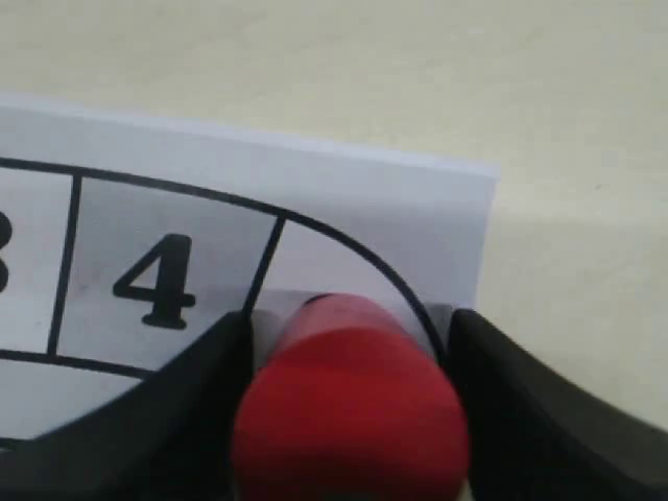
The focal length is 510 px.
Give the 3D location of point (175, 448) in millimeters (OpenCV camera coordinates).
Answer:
(-21, 29, 69)

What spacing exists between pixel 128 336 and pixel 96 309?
0.01 metres

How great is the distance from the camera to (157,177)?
0.415 feet

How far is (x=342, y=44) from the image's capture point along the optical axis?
0.13 m

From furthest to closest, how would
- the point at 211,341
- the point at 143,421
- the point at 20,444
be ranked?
the point at 20,444 > the point at 211,341 > the point at 143,421

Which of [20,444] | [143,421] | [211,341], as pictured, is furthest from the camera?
[20,444]

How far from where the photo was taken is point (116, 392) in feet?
0.41

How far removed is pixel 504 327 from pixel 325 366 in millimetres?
68

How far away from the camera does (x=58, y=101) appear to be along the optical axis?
0.418ft

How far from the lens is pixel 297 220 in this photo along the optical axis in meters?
0.13

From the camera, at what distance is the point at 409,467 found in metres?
0.07

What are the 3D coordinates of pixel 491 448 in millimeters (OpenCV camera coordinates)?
(28, 38, 91)

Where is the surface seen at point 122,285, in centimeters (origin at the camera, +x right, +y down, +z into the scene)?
(-5.1, 1.3, 12.5)

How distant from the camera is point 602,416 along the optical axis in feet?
0.24

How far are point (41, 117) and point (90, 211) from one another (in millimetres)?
26

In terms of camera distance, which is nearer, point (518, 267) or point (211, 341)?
point (211, 341)

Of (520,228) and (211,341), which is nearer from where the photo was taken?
(211,341)

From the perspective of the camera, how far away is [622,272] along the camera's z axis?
0.13 m

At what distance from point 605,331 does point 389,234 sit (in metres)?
0.06

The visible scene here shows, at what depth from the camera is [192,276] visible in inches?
4.95

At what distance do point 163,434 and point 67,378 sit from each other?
7.2cm

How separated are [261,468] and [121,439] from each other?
0.067 feet

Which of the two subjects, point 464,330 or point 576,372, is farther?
point 576,372
